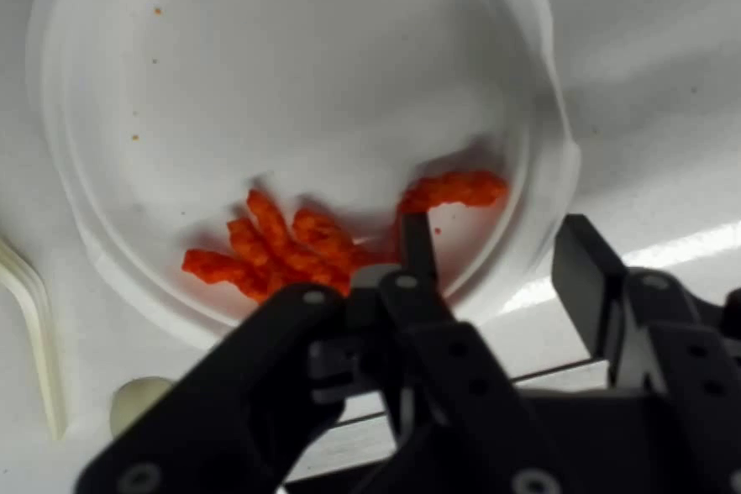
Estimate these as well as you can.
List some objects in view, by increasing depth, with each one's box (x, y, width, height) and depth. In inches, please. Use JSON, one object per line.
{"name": "orange crunchy snack", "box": [398, 171, 109, 42], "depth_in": 6.6}
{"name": "orange crunchy snack", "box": [182, 250, 85, 52], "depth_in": 7.4}

